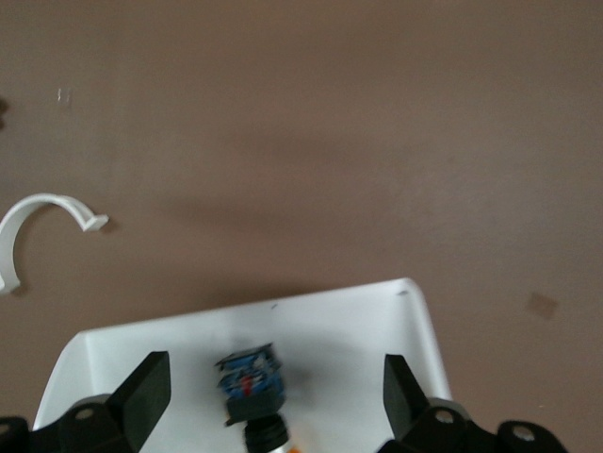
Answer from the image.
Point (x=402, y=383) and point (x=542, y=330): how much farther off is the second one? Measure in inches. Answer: about 12 in
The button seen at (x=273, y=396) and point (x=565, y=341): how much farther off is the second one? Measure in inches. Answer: about 7 in
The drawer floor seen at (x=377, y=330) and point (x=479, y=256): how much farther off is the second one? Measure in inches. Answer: about 7 in
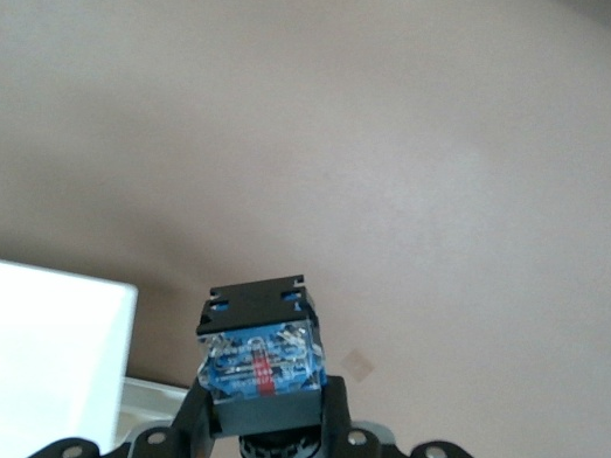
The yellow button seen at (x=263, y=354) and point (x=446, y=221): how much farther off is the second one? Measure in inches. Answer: about 13 in
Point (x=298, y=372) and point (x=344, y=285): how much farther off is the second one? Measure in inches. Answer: about 13 in
